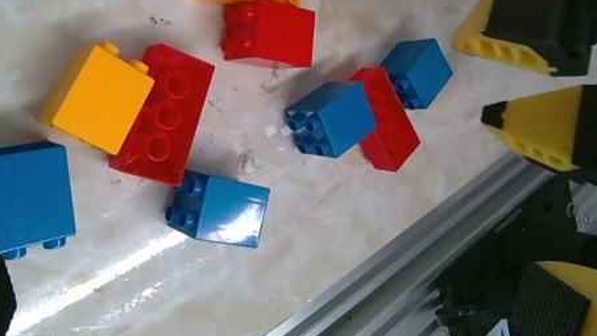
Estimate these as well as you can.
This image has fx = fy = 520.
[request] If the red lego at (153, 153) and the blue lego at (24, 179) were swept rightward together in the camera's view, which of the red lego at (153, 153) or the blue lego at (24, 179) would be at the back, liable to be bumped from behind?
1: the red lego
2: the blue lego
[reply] 2
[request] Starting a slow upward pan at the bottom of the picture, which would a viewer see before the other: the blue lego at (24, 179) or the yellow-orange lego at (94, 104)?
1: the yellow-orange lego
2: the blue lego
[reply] 2
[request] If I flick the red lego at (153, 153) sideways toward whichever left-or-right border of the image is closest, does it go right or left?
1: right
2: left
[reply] 2
